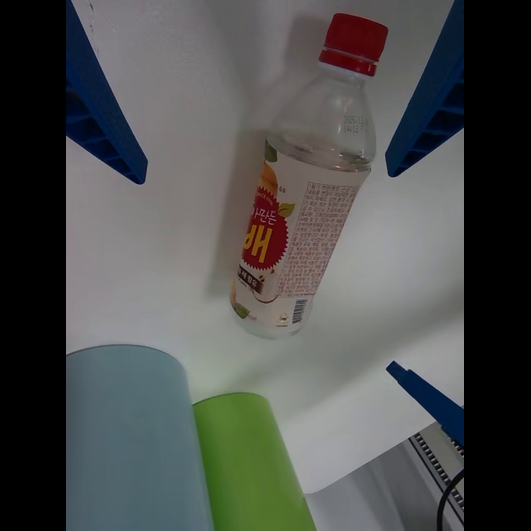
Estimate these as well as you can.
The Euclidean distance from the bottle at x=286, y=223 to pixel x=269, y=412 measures 31.1 cm.
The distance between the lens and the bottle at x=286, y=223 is 20.1 cm.
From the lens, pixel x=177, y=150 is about 21.2 cm away.
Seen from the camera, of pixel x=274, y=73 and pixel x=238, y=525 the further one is pixel x=238, y=525.
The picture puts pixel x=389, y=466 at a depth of 175.0 cm.
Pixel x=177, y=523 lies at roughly 21.2 cm from the camera.
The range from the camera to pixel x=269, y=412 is 42.2 cm.
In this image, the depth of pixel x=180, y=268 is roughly 26.9 cm.
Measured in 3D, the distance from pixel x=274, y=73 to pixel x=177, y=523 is 29.8 cm.
